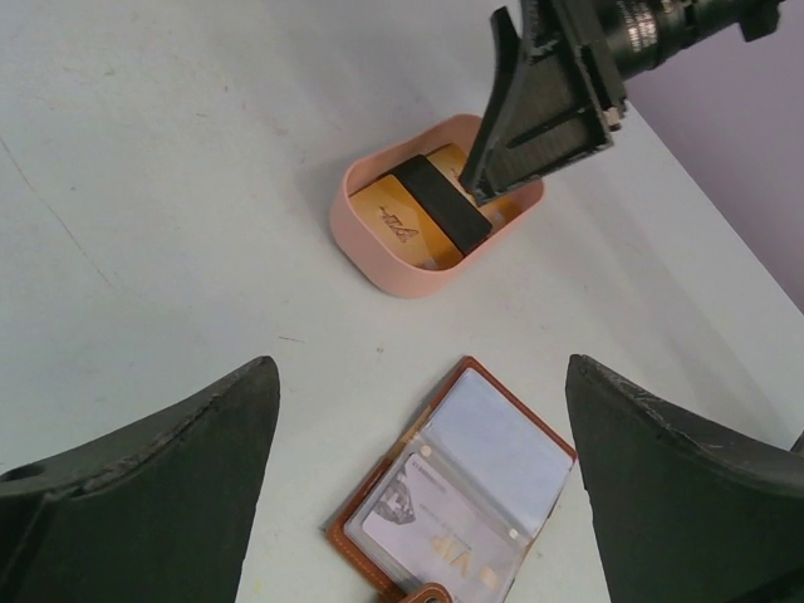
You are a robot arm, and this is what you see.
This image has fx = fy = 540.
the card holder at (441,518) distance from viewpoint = 12 inches
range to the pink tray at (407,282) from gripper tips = 9 inches
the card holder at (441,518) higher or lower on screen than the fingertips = lower
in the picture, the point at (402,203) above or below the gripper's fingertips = above
